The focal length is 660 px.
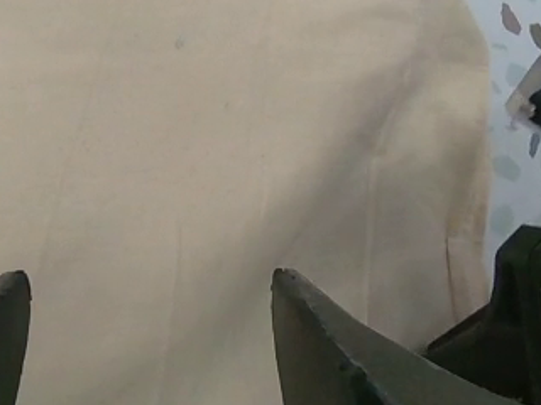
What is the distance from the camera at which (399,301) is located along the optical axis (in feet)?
1.15

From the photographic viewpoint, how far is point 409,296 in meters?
0.35

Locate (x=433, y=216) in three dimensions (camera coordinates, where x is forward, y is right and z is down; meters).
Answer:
(0.365, 0.086, 0.007)

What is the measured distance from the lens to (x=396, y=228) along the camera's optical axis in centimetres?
35.3

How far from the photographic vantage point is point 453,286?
0.36 metres

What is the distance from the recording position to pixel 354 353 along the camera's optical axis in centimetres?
9.7

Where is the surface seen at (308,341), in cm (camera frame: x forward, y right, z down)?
(11.2, 0.6, 2.3)

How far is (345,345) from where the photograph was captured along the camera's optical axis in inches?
3.97

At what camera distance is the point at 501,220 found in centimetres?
38.3

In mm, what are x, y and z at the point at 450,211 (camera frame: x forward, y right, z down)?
(371, 96, 5)

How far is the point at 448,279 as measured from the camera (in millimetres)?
363

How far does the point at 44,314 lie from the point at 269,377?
0.11 m

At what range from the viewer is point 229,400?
0.957 ft
